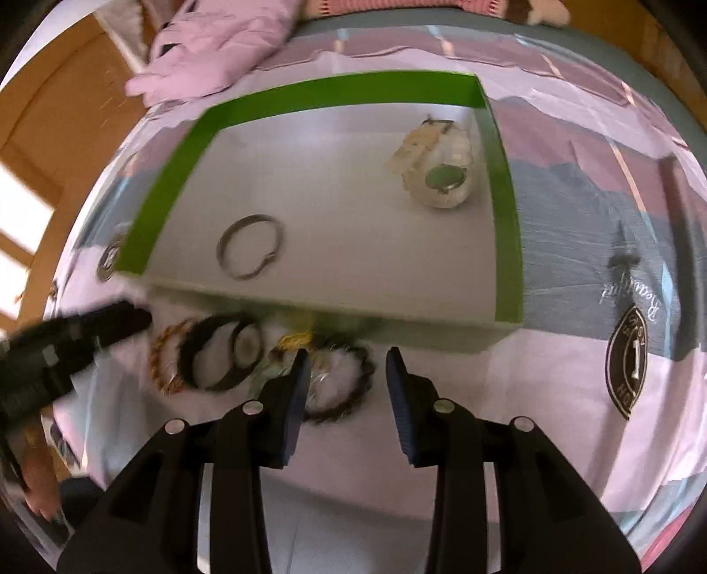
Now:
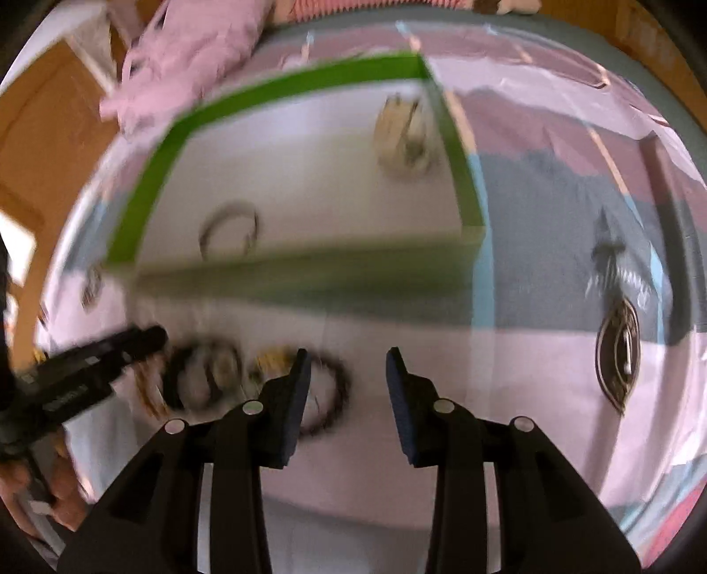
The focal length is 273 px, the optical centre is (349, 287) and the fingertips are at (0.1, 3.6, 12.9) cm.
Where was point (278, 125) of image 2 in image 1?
[311, 127]
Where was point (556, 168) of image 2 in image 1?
[579, 180]
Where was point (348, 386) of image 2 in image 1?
[371, 368]
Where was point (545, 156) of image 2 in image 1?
[570, 168]
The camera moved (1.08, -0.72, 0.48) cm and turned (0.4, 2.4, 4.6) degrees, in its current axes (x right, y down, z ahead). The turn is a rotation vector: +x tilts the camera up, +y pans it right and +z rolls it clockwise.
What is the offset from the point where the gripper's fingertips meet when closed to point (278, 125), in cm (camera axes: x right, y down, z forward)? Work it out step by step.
In image 1: (311, 127)
Lens distortion: too large to triangulate
Depth by eye ≈ 24.7 cm
Right of the camera ≈ -7.6 cm
Down from the camera ≈ -17.3 cm
From the fingertips = (right, down, depth) - fingertips = (-7.6, -17.3, 24.7) - (0.1, 3.6, 12.9) = (-7.7, -20.9, 11.8) cm
Between the fingers? no
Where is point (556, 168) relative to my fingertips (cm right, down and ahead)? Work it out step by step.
In image 1: (579, 180)
Lens distortion: too large to triangulate
Depth by eye ≈ 16.1 cm
Right of the camera ≈ 17.1 cm
Down from the camera ≈ -9.9 cm
From the fingertips = (right, down, depth) - fingertips = (17.1, -9.9, 16.1) - (0.1, 3.6, 12.9) = (17.0, -13.5, 3.2) cm
Between the fingers? no
